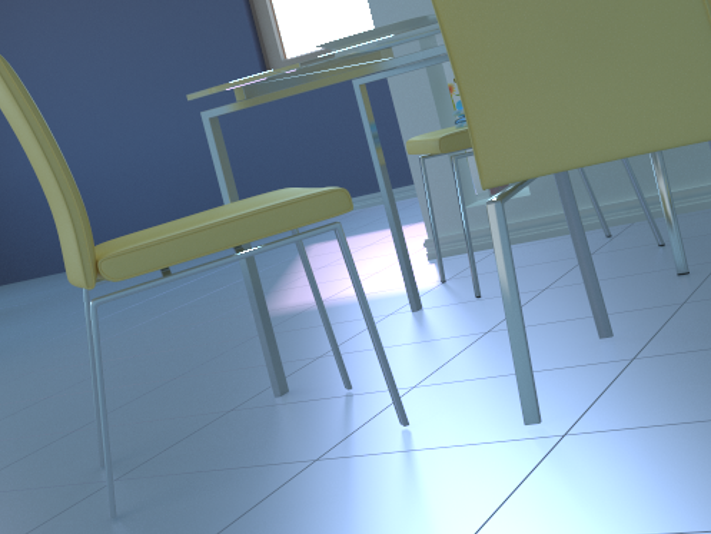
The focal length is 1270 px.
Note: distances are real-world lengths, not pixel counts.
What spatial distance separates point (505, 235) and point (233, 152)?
195 inches

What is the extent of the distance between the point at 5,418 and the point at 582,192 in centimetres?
165

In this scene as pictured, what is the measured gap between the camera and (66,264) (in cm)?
193

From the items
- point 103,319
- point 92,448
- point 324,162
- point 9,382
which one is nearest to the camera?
point 92,448

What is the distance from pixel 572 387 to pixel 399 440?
28cm

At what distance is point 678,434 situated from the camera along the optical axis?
1596mm

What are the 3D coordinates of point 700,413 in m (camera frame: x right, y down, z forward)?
(0.44, 0.18, 1.66)

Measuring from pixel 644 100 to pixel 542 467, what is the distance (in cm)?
49

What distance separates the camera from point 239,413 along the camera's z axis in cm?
236

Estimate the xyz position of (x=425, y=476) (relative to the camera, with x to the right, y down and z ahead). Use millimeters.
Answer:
(91, 270, 1689)

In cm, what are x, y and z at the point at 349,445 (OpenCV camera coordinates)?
(-1, 27, 193)

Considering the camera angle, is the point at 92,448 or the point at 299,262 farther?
the point at 299,262

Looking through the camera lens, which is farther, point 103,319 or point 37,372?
point 103,319

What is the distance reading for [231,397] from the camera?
252cm

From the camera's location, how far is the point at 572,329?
2.34m

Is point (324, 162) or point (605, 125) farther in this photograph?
point (324, 162)

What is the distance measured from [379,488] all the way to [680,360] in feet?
1.78

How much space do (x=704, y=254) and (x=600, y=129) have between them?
1160 mm

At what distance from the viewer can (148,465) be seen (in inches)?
83.8

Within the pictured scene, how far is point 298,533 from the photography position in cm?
159

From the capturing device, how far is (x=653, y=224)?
2967 millimetres

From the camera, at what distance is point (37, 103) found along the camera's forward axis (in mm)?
7155

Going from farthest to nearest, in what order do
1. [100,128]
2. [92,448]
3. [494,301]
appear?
[100,128] > [494,301] > [92,448]
